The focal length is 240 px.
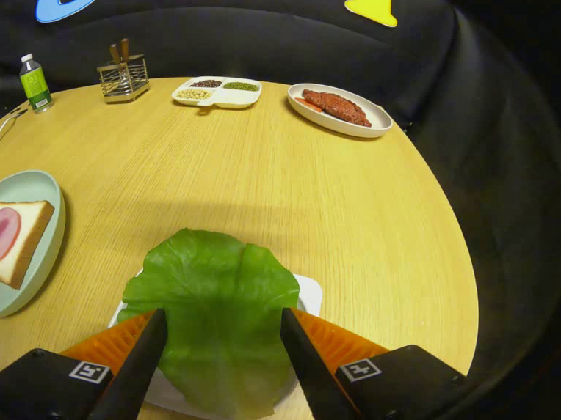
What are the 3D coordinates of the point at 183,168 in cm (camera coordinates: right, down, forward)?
(-11.1, -5.8, 26.2)

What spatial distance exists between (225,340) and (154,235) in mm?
127

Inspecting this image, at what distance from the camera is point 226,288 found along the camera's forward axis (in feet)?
0.488

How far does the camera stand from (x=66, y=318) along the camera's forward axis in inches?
4.79

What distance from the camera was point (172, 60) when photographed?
0.475 metres

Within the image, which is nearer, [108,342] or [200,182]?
[108,342]

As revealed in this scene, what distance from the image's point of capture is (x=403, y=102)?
63.1cm

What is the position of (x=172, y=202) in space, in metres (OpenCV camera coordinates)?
(-0.108, -0.009, 0.225)

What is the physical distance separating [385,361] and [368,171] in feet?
0.943

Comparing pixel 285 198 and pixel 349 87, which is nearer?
pixel 285 198

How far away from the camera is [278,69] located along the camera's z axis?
0.536 m

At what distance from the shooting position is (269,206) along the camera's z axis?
24.4cm

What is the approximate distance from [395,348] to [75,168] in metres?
0.439

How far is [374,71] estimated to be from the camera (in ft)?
1.783

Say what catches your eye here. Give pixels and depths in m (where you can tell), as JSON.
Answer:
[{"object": "white tray", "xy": [312, 293], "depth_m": 0.182}, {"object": "round wooden table", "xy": [339, 216], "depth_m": 0.252}, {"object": "big green lettuce leaf", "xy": [214, 297], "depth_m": 0.144}, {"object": "green-labelled bottle", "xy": [34, 84]}]

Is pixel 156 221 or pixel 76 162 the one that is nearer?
pixel 156 221

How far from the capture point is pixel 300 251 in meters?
0.215

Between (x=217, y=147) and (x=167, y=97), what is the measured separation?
0.238 m
